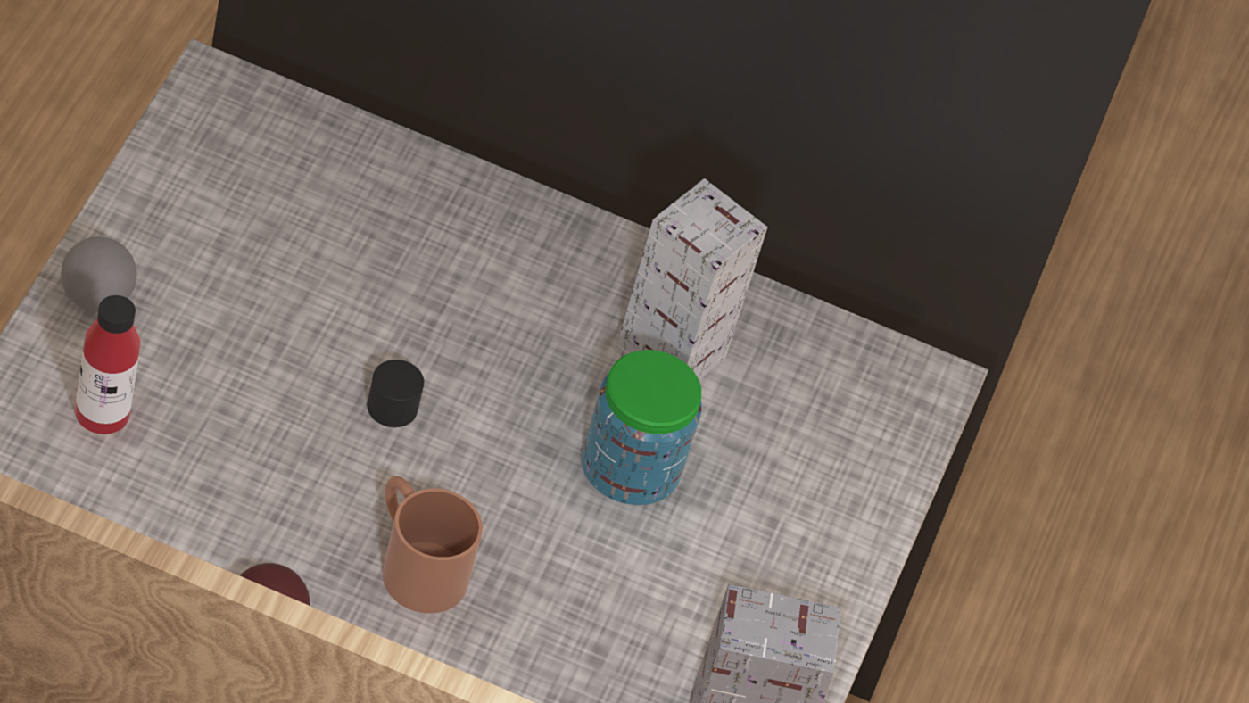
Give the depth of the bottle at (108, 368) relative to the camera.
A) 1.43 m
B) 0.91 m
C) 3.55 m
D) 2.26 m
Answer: C) 3.55 m
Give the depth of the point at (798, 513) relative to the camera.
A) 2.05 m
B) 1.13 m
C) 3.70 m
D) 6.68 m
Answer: C) 3.70 m
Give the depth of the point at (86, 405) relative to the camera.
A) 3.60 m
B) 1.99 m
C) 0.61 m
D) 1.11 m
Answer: A) 3.60 m
